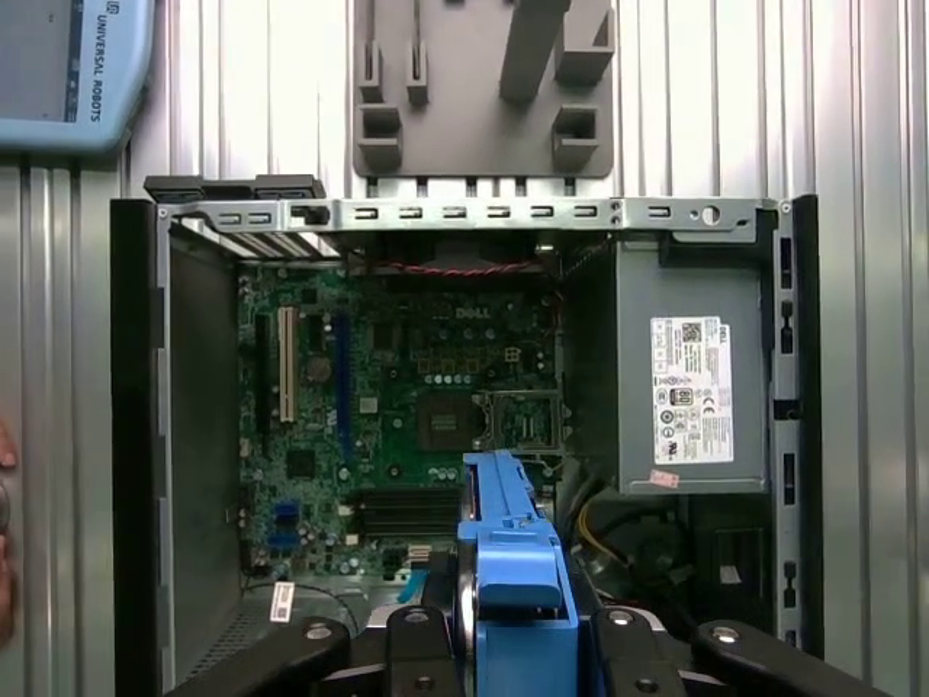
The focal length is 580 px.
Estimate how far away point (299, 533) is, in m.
0.428
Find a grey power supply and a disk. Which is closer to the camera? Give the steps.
Grey power supply: at (688, 392), depth ≈ 30.2 cm
Disk: at (511, 546), depth ≈ 13.1 cm
Depths: 13.1 < 30.2
Answer: disk
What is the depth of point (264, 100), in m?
0.456
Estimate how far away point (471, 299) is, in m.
0.442
